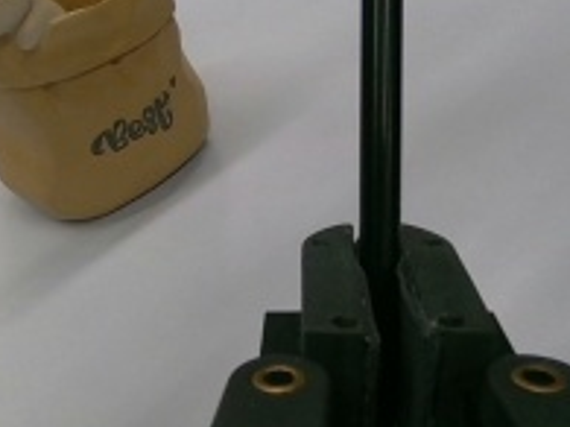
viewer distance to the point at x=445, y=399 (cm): 7.0
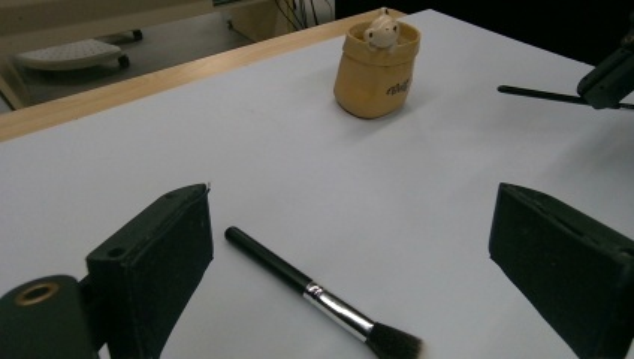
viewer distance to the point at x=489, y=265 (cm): 22.6
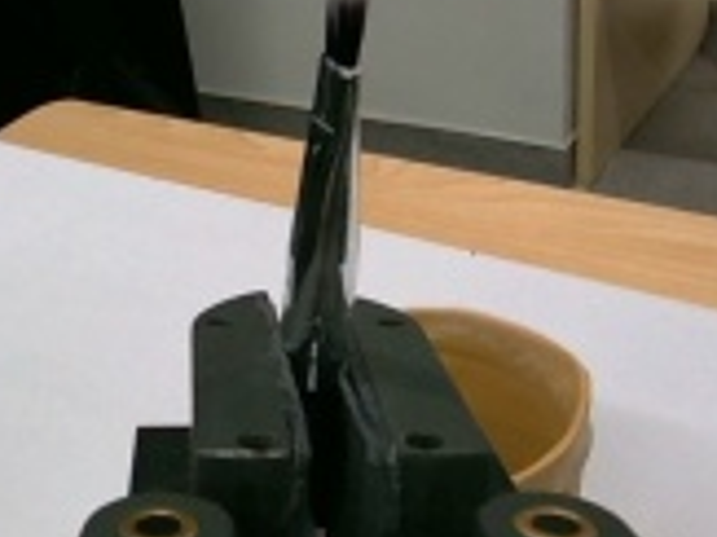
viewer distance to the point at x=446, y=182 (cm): 53.8
